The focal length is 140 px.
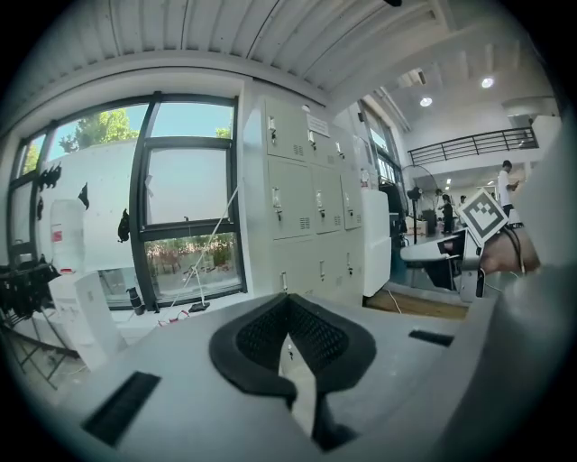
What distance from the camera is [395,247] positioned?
157.9cm

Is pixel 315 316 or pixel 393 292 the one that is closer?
pixel 315 316

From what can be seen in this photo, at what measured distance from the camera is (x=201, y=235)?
1096mm

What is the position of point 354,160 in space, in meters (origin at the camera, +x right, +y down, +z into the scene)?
(0.610, -0.613, 1.093)

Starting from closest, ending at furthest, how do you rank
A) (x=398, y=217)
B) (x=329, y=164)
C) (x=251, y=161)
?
(x=251, y=161) → (x=329, y=164) → (x=398, y=217)

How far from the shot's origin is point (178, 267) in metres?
1.025

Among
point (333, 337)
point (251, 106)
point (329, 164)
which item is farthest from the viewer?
point (251, 106)

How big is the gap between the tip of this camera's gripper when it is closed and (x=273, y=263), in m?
0.585

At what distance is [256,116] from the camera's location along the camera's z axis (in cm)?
70.5

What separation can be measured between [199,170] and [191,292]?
117.8cm

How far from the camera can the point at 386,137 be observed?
3.860m

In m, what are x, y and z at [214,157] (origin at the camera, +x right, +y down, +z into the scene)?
(-0.735, -0.701, 1.177)

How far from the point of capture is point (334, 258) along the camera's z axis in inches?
35.60

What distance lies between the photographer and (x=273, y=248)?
2.216ft

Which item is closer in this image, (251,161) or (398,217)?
(251,161)

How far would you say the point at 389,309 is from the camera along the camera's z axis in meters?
0.951

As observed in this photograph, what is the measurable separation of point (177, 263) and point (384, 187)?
3365 mm

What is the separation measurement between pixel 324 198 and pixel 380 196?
0.822 m

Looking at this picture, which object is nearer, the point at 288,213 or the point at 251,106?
the point at 288,213

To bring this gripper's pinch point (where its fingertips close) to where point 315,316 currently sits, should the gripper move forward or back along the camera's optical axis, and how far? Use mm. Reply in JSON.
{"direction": "back", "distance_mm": 37}

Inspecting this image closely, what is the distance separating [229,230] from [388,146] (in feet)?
18.710

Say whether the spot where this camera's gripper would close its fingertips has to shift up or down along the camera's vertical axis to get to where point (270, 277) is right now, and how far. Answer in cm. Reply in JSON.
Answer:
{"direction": "down", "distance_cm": 20.8}

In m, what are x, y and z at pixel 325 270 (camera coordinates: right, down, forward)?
(0.246, 0.283, 0.859)

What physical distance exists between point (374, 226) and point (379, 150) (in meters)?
3.474

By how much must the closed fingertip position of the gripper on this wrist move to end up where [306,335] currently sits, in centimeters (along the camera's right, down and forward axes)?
(0.5, 2.0, -3.2)

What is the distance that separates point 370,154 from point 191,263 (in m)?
3.251

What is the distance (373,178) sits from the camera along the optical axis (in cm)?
222.3
